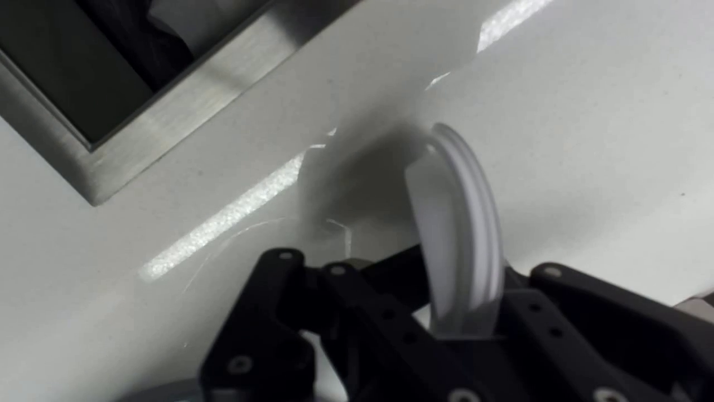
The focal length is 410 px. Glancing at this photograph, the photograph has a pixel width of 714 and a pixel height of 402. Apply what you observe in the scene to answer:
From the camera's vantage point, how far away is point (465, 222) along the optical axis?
12.2cm

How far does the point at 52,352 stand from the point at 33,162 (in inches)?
3.74

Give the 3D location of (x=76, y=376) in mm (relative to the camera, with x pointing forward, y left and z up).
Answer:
(200, 138, -85)

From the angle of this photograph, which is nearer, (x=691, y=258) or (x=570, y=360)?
(x=570, y=360)

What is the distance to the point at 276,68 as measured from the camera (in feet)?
0.49

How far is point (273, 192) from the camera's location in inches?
6.54

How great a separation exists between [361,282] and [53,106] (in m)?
0.14

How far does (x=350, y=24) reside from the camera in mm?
144

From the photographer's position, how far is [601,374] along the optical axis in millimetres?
74

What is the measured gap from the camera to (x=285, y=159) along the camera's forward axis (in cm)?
16.1

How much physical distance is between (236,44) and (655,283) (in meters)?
0.20

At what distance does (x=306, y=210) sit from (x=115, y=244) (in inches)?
3.29

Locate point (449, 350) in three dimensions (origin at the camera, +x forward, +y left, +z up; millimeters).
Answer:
(87, -19, -32)

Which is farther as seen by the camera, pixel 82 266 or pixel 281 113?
pixel 82 266

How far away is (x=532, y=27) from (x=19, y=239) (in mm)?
221

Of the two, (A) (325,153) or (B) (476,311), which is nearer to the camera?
(B) (476,311)

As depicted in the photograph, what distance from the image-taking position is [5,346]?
193 mm

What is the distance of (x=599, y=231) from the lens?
17.3cm

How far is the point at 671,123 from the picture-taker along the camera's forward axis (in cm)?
15.7

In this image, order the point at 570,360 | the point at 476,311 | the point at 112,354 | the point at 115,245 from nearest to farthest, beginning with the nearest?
the point at 570,360
the point at 476,311
the point at 115,245
the point at 112,354

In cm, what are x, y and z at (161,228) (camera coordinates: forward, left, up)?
(17.2, 8.3, -1.1)

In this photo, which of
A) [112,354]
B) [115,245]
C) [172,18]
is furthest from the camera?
[172,18]
